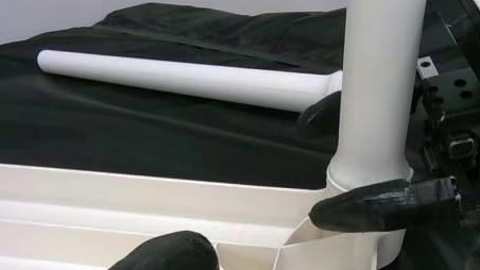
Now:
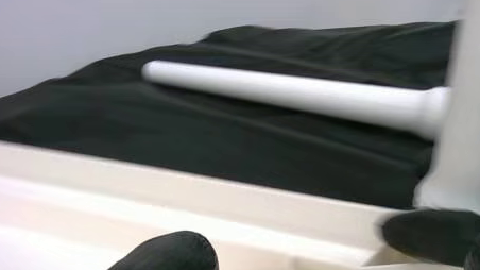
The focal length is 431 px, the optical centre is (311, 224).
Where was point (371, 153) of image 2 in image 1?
[280, 140]
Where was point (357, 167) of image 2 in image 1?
[267, 155]
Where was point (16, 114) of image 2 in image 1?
out of view
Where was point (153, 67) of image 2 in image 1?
[45, 58]
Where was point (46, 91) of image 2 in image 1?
out of view
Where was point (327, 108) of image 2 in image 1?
[235, 96]
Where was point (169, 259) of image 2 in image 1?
on the gripper
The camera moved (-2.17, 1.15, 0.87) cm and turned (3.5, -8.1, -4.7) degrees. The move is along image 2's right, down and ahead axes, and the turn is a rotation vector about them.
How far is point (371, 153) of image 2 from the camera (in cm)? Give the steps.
In image 1: (280, 140)
Lens distortion: small
With the camera's turn undone = (280, 140) rotated by (-3.5, 8.1, 4.7) degrees = (347, 167)
Shift in x = 347 - 371 = -24 px
Pixels from centre = 347 - 311 = 36 px
Depth = (focal length · move right - pixels from centre · move ahead) / shift = (431 · (-2.17) - 36 · 0.87) / (-24) = (-935.27 - 31.32) / (-24) = -966.59 / (-24) = 40.3 cm
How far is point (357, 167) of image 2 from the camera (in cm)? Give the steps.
In image 1: (267, 155)
Lens distortion: small
With the camera's turn undone = (267, 155) rotated by (-3.5, 8.1, 4.7) degrees = (333, 181)
Shift in x = 333 - 357 = -24 px
Pixels from centre = 333 - 311 = 22 px
Depth = (focal length · move right - pixels from centre · move ahead) / shift = (431 · (-2.17) - 22 · 0.87) / (-24) = (-935.27 - 19.14) / (-24) = -954.41 / (-24) = 39.8 cm
